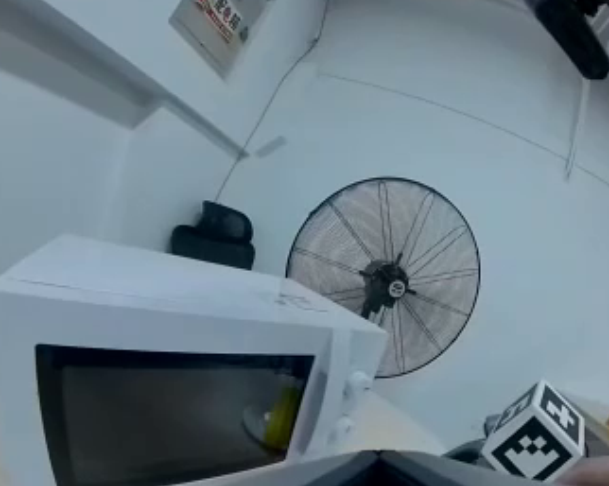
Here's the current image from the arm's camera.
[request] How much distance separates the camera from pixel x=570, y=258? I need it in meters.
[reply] 1.262 m.
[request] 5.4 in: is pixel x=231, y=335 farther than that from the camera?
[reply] Yes.
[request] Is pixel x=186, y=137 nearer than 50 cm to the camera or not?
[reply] No.
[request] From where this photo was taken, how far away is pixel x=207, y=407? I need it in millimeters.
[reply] 258 mm.
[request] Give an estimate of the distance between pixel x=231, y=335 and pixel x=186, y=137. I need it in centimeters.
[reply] 129.1 cm.
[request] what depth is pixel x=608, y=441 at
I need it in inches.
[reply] 24.6 in.
